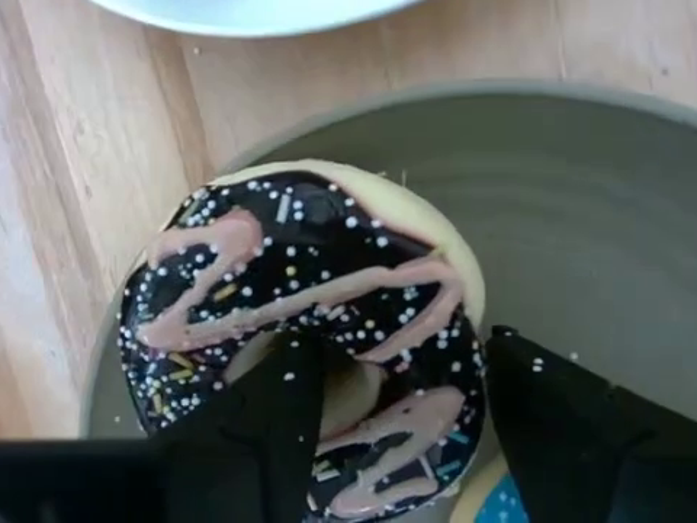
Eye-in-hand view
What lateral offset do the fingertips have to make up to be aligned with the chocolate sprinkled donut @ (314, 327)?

Left by 19 millimetres.

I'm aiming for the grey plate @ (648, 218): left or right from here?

Right.

